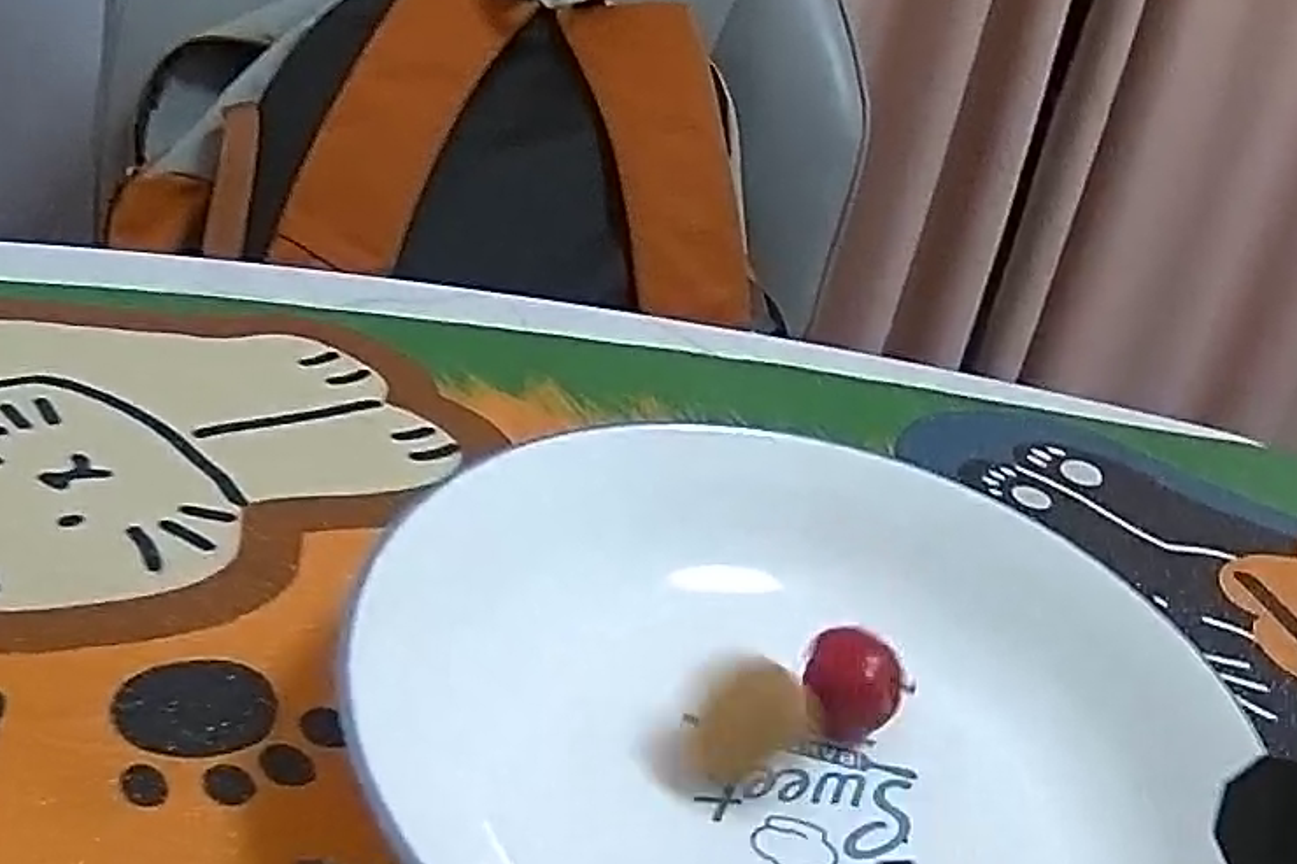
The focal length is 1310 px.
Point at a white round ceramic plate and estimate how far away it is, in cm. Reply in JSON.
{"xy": [531, 638], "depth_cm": 29.3}
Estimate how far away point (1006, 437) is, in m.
0.476
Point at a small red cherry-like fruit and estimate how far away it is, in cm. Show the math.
Position in the image: (852, 670)
Endpoints: (834, 627), (874, 732)
Apparent span = sqrt((874 - 834)^2 + (732 - 627)^2) = 112 px
Actual span ≈ 2.6 cm
Depth = focal length * actual span / apparent span = 1310 * 2.6 / 112 = 30.4 cm
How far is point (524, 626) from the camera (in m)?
0.294
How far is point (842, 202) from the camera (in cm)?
76.0
